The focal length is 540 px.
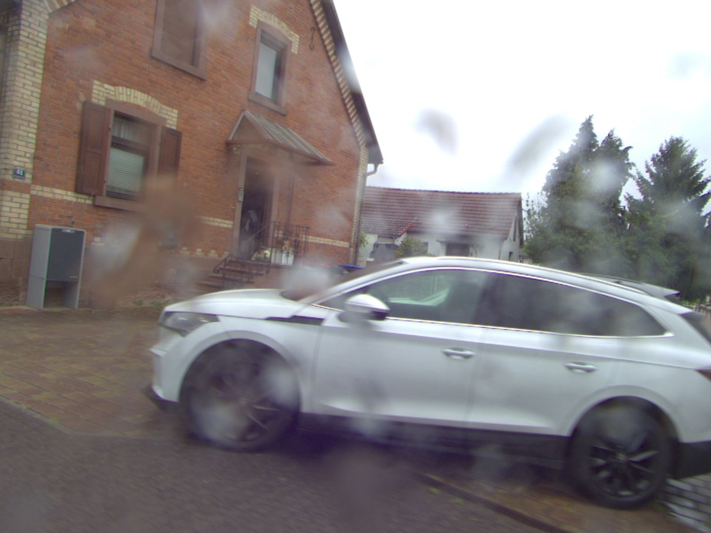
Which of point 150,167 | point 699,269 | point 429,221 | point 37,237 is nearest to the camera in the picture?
point 37,237

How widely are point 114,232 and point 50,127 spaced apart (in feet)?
6.53

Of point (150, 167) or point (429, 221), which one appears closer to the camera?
point (150, 167)

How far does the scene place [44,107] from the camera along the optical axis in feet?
29.5

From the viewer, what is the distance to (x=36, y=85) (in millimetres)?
8846

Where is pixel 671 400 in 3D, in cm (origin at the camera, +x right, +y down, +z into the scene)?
(226, 92, 371)

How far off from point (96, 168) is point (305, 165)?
5325 millimetres

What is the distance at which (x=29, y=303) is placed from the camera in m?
8.90

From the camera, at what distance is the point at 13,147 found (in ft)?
28.4

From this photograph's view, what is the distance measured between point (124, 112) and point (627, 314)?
9.38 meters

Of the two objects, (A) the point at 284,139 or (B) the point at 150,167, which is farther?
(A) the point at 284,139

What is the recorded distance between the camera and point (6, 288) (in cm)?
874

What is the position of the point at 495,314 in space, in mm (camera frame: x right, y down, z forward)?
(1016, 333, 3822)

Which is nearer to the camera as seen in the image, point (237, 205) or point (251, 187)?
point (237, 205)

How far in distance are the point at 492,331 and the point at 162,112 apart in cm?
914

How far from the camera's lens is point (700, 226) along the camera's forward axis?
41770mm

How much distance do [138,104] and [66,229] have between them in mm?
2632

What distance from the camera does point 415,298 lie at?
3830 mm

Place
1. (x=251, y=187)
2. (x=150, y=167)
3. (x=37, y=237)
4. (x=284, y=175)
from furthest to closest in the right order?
1. (x=251, y=187)
2. (x=284, y=175)
3. (x=150, y=167)
4. (x=37, y=237)

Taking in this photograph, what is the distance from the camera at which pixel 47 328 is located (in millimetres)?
7598

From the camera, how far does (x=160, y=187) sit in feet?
35.5

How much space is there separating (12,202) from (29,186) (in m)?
0.36

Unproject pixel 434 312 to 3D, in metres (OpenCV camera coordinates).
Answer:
(0.57, 0.32, 3.85)
